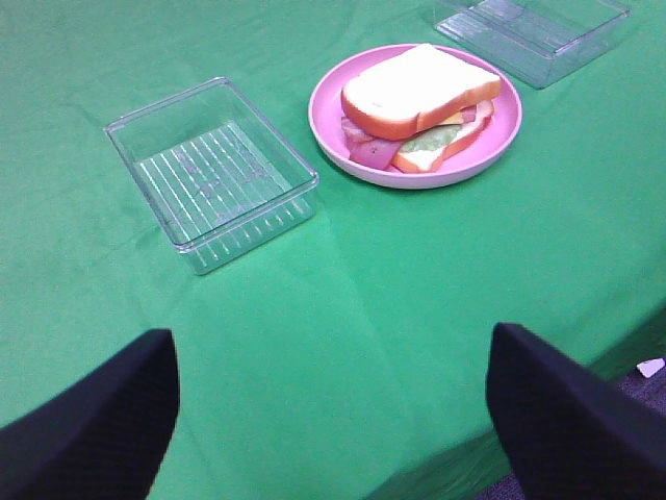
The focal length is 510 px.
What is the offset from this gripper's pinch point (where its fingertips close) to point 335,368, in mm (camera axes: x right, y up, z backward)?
(3, -72, -257)

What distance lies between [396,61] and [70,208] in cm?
35.2

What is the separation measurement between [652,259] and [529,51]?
0.284 metres

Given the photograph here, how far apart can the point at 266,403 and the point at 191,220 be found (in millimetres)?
191

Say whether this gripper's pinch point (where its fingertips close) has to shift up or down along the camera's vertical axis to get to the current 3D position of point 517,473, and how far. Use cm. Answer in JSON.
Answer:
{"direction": "down", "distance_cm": 1.9}

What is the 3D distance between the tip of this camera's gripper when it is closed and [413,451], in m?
0.252

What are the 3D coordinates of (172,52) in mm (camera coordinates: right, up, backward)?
(-204, 224, -663)

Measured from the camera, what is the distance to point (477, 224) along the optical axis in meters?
0.454

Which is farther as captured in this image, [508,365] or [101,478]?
[508,365]

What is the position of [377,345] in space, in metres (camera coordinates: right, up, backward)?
(0.035, -0.089, -0.387)

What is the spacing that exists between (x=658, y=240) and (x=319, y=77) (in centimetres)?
38.4

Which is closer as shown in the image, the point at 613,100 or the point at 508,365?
the point at 508,365

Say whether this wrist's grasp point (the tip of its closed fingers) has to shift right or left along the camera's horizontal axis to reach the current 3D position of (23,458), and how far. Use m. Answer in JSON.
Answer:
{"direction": "left", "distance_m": 0.041}

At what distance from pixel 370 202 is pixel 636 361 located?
0.265 meters

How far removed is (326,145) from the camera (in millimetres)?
490

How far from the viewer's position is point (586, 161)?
0.494 meters

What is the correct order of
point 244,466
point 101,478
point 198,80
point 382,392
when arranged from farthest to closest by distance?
point 198,80 > point 382,392 > point 244,466 > point 101,478

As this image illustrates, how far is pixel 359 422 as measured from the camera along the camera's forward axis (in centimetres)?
35.2

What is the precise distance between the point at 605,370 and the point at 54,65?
698 mm

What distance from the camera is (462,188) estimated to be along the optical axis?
482 millimetres

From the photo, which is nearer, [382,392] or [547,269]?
[382,392]

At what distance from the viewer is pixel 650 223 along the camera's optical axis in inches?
17.47

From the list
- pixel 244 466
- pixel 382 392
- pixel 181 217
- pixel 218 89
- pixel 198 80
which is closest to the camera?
pixel 244 466

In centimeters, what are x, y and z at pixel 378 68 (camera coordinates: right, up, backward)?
(4.8, 16.0, -51.8)

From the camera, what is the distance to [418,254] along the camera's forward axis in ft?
1.434

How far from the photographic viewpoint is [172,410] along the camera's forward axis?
0.379 ft

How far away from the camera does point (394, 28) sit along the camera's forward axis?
2.177 feet
